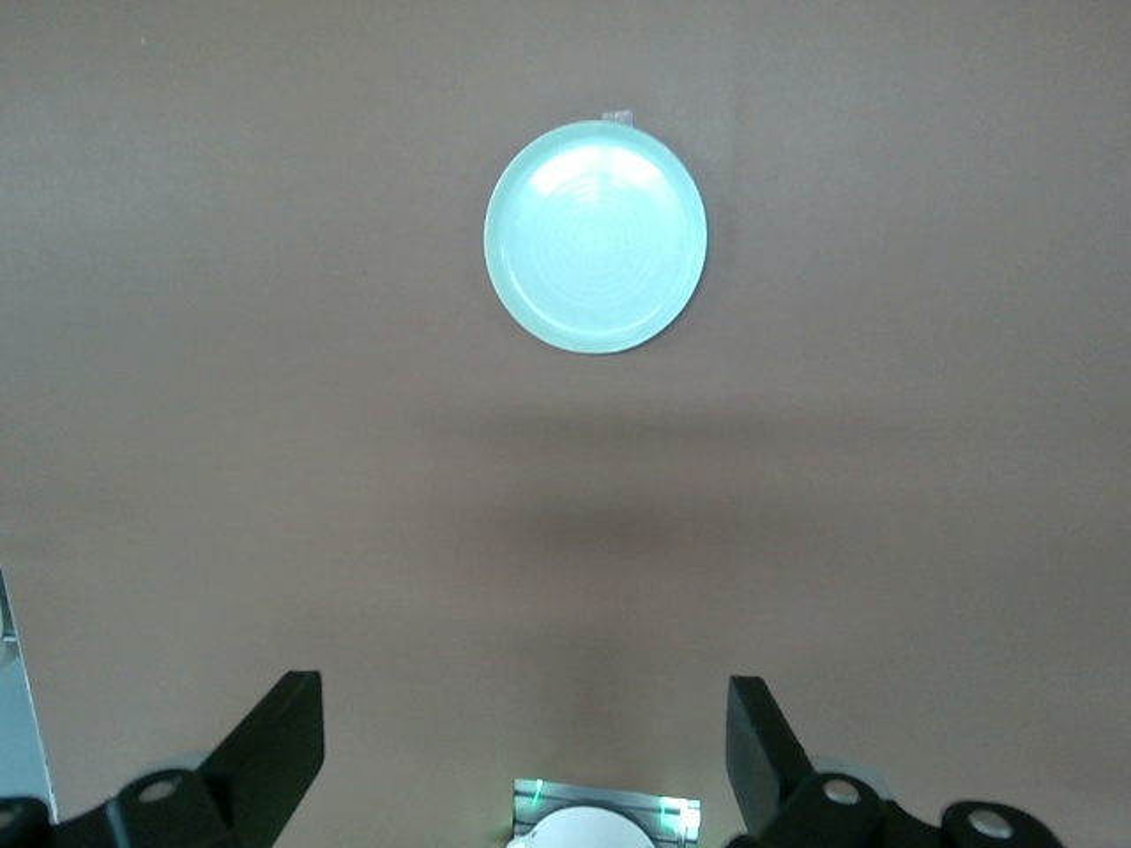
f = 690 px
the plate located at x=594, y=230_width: 7 inches
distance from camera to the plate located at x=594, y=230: 23 inches
